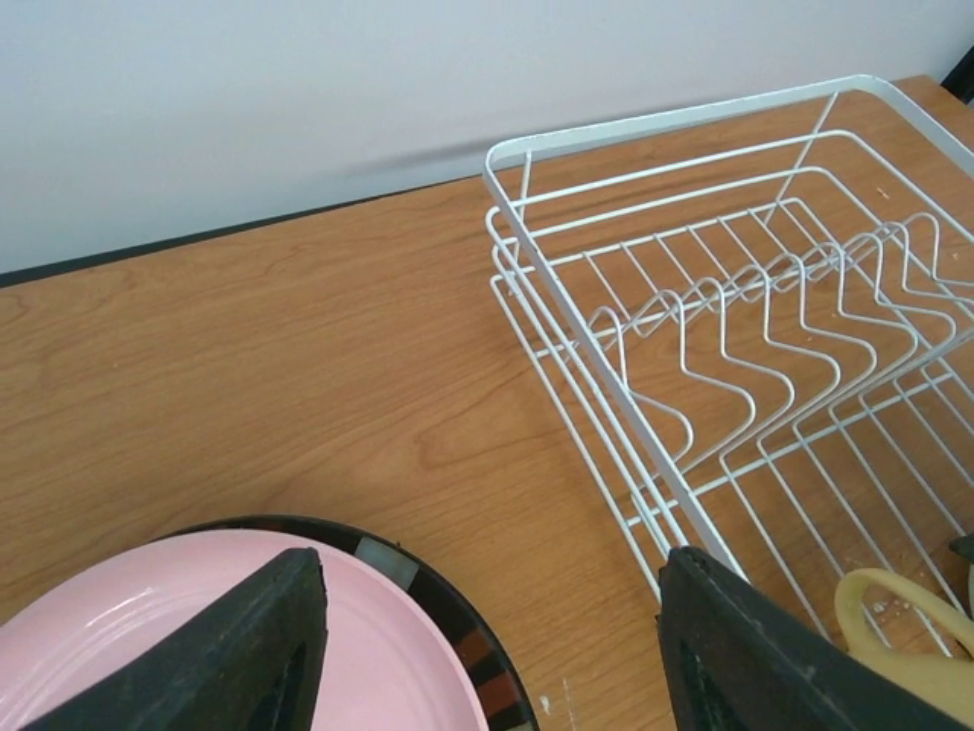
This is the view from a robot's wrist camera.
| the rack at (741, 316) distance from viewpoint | 0.43 m |
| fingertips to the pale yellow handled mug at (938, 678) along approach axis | 0.10 m |
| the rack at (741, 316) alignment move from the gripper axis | Right by 0.18 m and down by 0.07 m |
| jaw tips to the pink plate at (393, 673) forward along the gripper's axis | 0.09 m |
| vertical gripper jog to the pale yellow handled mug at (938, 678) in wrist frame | Down by 0.15 m |
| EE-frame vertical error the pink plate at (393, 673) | Down by 0.14 m |
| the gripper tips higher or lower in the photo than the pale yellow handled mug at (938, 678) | Higher |
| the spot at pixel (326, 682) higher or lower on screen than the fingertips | Lower |
